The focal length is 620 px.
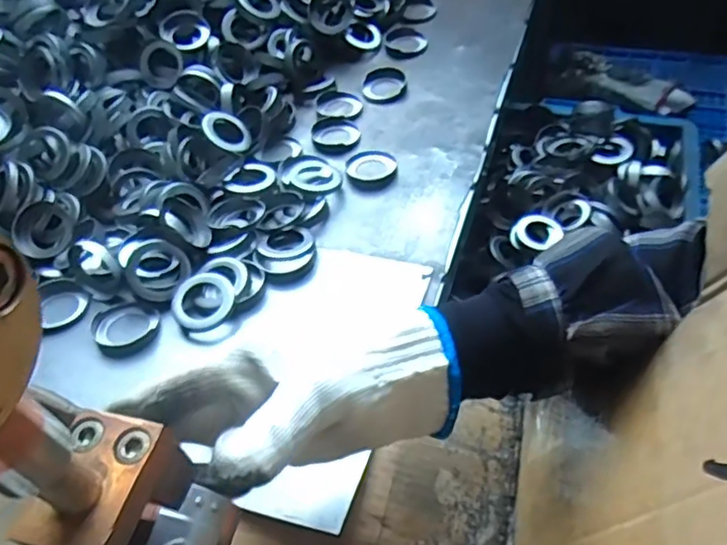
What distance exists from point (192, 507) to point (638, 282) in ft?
0.85

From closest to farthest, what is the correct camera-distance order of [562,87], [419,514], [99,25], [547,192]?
1. [419,514]
2. [99,25]
3. [547,192]
4. [562,87]

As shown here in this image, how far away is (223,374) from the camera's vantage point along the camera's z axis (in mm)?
315

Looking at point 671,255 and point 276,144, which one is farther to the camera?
point 276,144

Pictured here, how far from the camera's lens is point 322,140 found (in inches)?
26.70

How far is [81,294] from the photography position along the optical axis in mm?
552

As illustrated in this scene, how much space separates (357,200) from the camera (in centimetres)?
62.8

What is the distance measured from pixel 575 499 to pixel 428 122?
44.3 centimetres

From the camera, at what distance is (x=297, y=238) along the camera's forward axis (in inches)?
22.94

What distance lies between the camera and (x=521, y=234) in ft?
2.30

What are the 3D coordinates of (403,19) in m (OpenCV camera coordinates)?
(0.051, -0.325, 0.809)

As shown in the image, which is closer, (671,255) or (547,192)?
(671,255)

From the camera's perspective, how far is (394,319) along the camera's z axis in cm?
53.9

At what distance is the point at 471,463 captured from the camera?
44.1 cm

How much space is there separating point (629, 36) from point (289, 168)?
0.95 metres

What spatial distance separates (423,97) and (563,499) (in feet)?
1.60

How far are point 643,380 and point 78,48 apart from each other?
2.087 ft

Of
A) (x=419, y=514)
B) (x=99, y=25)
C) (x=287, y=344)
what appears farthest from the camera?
(x=99, y=25)

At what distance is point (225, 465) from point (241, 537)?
149 millimetres

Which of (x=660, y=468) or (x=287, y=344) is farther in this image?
(x=287, y=344)

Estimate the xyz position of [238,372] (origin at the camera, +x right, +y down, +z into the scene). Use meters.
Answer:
(-0.064, 0.051, 0.318)

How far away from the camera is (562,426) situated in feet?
1.33

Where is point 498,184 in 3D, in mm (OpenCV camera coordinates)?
(174, -114, 805)
